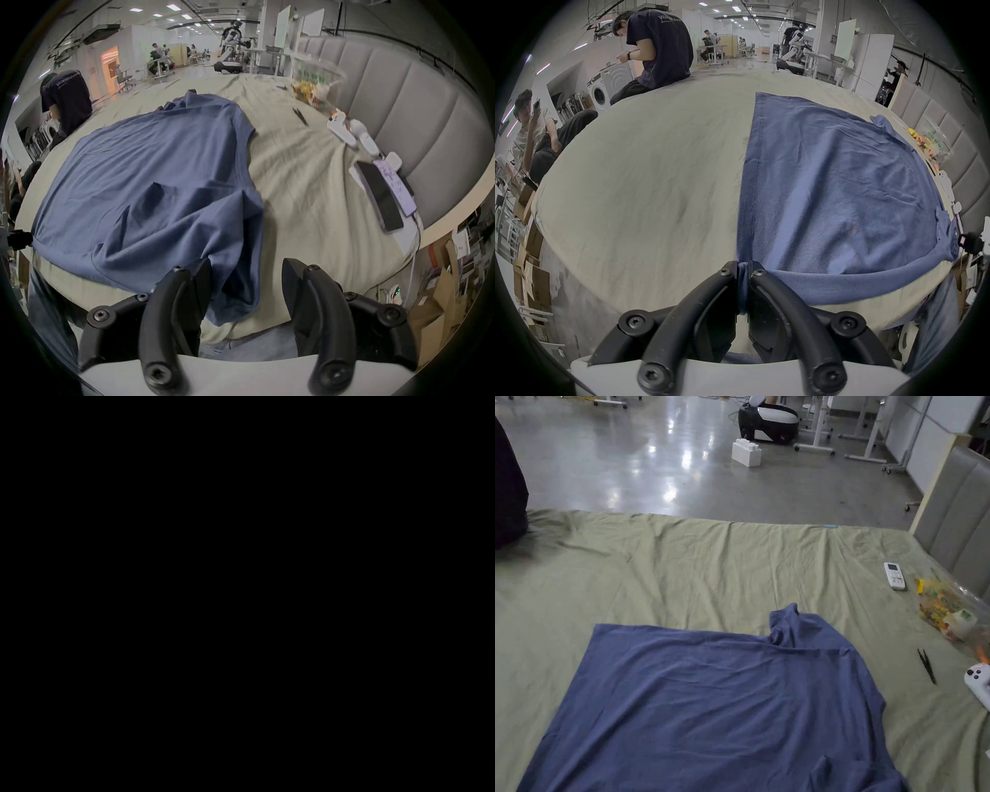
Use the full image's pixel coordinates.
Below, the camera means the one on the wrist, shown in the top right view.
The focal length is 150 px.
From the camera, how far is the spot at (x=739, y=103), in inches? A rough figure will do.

12 in

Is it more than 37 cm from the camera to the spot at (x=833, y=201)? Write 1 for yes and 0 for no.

0

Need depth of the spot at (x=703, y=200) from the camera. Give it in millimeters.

164 mm

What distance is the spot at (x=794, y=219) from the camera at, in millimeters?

145 mm

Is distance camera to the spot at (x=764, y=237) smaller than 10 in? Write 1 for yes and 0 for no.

1

